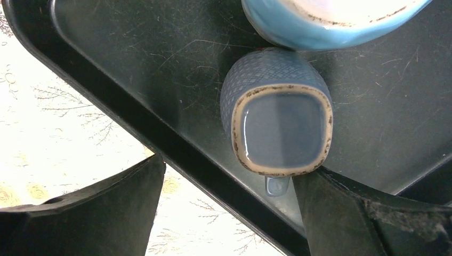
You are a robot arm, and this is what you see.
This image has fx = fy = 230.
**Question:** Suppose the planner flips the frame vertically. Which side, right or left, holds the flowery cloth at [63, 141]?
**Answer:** Left.

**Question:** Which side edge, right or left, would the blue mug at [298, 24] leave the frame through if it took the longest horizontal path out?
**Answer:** Left.

